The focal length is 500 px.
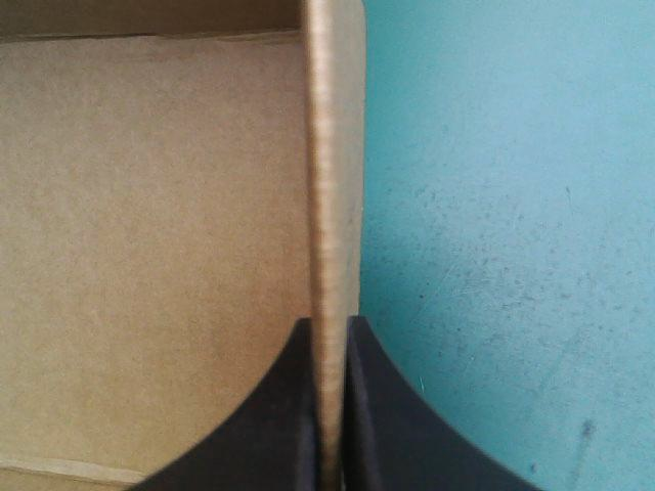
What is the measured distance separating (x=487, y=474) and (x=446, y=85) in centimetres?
34.7

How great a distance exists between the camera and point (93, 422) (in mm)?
197

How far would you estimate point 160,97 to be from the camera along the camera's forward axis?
17.8 cm

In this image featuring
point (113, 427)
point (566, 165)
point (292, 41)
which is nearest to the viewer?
point (292, 41)

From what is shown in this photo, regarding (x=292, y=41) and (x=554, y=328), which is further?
(x=554, y=328)

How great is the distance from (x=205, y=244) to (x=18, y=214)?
0.072 metres

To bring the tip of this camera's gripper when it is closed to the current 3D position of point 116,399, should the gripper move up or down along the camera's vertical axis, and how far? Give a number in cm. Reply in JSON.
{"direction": "down", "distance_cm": 3.5}

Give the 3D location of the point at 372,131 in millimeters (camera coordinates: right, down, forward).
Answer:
(35, -69, 383)

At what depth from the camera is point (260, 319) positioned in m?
0.183

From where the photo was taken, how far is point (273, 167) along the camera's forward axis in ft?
0.578

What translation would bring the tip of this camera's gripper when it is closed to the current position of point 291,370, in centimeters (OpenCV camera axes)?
(-0.8, -0.5, -3.0)

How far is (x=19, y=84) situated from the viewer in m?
0.185

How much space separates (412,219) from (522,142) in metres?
0.091

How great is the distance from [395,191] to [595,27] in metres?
0.181

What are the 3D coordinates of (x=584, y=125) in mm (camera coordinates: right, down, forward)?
(174, -65, 343)

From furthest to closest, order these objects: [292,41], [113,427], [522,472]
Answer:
[522,472]
[113,427]
[292,41]

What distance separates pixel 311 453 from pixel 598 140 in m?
0.335

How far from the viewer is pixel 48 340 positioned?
0.195 metres

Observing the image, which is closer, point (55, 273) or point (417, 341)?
point (55, 273)

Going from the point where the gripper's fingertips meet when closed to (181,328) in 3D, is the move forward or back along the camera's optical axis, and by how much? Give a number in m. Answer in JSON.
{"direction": "forward", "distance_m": 0.065}

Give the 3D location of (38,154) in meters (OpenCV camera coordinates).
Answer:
(-0.105, -0.024, 0.186)

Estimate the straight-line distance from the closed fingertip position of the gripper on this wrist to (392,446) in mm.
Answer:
53

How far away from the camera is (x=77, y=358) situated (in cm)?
19.4

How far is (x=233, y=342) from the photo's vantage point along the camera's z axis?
185 mm

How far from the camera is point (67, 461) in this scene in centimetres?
20.0

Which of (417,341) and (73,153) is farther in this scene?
(417,341)

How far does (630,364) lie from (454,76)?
0.732ft
